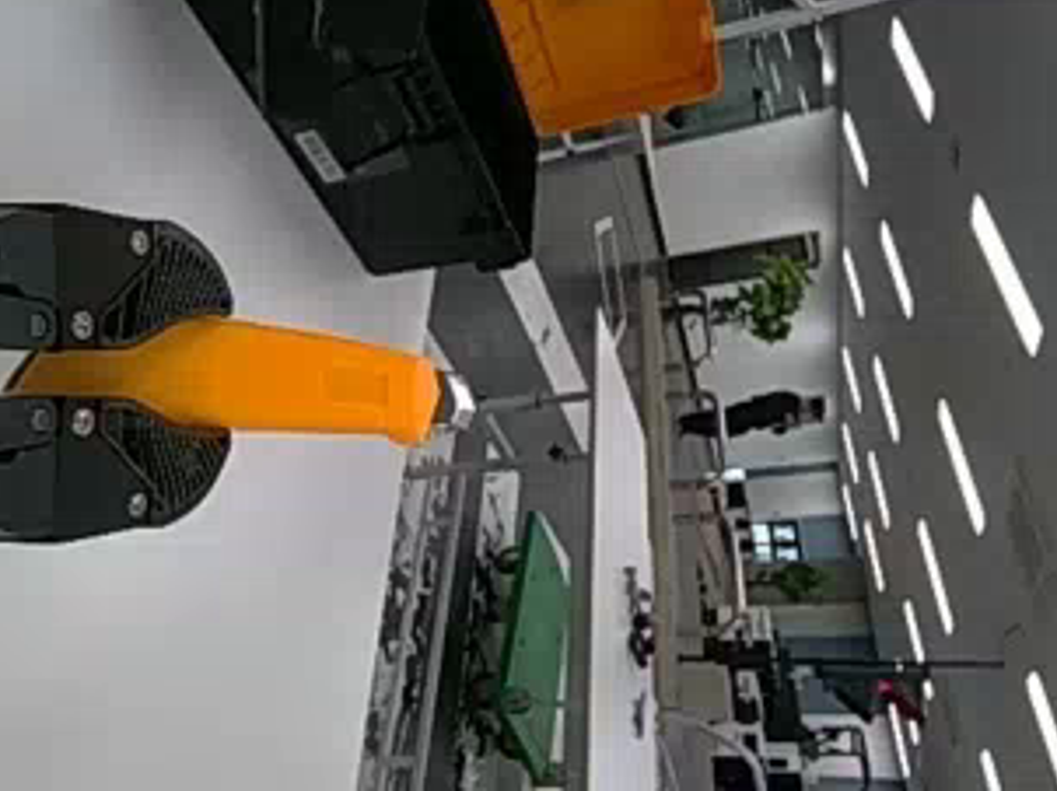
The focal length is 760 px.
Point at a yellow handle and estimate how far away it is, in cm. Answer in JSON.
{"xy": [232, 376], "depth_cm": 20.3}
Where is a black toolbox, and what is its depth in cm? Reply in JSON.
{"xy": [435, 190], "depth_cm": 58.7}
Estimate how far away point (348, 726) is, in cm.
55.0
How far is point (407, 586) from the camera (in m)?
2.330
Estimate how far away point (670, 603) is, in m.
6.346
